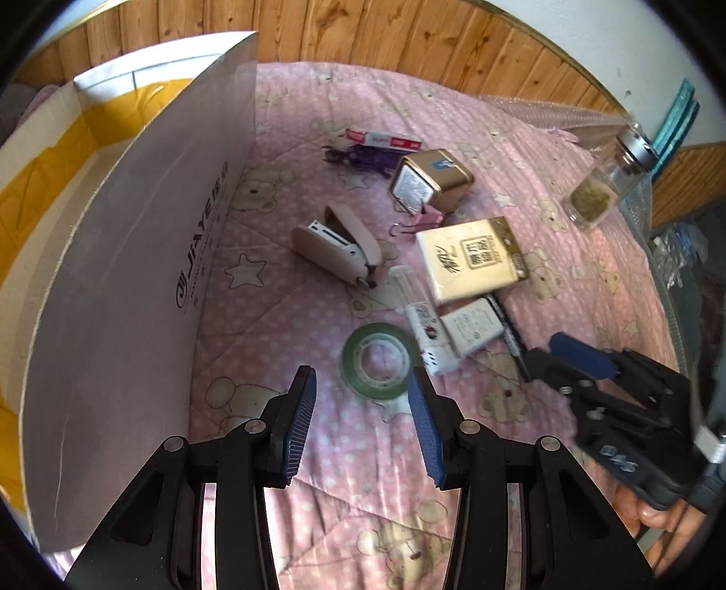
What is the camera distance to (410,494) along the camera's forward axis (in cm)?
13.6

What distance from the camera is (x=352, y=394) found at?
0.517 feet

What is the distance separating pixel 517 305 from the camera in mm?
215

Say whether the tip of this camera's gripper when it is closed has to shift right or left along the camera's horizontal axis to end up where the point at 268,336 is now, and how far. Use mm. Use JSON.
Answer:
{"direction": "left", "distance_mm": 55}

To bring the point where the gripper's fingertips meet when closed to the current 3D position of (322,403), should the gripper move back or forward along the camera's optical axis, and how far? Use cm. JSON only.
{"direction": "forward", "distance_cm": 2.1}

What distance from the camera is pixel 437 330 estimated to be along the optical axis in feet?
0.538

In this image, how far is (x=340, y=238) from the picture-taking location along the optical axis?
183 millimetres

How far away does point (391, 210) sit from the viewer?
228 mm

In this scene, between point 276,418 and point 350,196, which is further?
point 350,196

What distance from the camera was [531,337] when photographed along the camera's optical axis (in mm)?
203

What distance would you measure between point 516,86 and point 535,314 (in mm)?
550

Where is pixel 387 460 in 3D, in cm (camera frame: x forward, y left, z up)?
(14.4, -1.6, -9.4)

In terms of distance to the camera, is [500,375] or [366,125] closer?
[500,375]

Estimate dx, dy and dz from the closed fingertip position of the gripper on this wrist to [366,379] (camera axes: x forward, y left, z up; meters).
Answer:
(0.031, -0.004, -0.012)

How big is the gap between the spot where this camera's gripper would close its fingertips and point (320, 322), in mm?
53

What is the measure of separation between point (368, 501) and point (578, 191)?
459 mm

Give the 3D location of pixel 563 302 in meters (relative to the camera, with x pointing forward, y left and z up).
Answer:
(0.226, -0.204, -0.002)

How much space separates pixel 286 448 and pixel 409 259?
0.168 meters

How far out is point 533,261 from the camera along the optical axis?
0.244m

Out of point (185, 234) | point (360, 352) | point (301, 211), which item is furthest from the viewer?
point (301, 211)

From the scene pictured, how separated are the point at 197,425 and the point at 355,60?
57.6 centimetres

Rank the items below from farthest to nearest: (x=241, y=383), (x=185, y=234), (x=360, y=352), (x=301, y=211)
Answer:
(x=301, y=211)
(x=360, y=352)
(x=241, y=383)
(x=185, y=234)

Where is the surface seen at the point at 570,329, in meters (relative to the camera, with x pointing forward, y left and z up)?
(0.214, -0.204, -0.028)

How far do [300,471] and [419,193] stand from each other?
0.691ft

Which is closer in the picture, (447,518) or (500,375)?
(447,518)

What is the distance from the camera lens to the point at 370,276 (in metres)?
0.195

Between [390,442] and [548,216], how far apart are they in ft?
1.088
